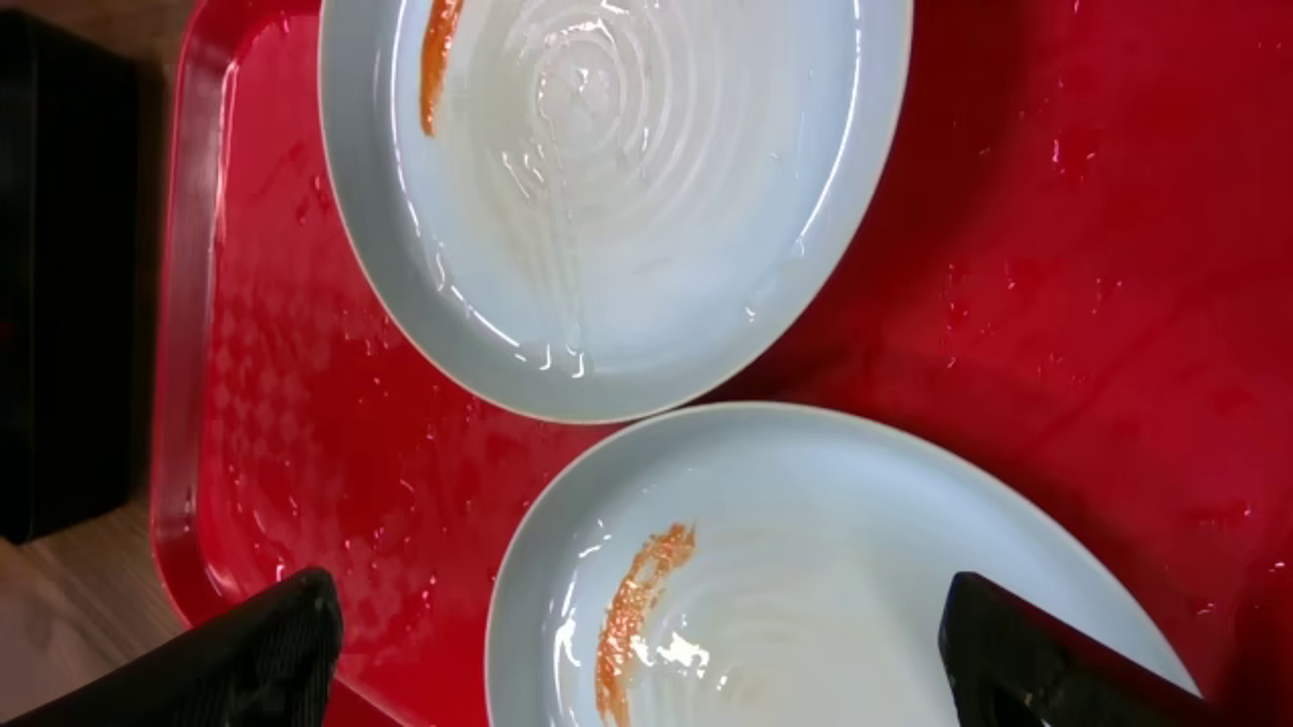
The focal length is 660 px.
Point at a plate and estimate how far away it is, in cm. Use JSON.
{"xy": [805, 522], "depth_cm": 17.4}
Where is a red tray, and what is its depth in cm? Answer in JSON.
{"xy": [1047, 322], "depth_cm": 14.7}
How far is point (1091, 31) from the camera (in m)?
0.140
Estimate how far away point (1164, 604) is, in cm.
14.0
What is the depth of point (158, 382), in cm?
30.6
